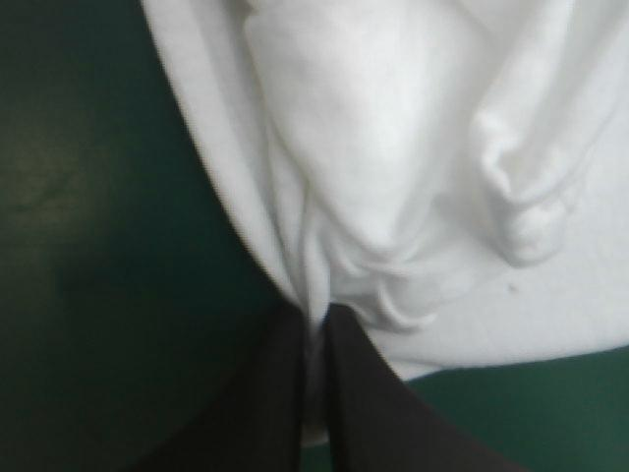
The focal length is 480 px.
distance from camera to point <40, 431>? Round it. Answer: 11 centimetres.
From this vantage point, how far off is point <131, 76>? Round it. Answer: 9 centimetres.
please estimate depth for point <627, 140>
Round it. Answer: 11 centimetres.
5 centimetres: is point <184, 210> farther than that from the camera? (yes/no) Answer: Yes.
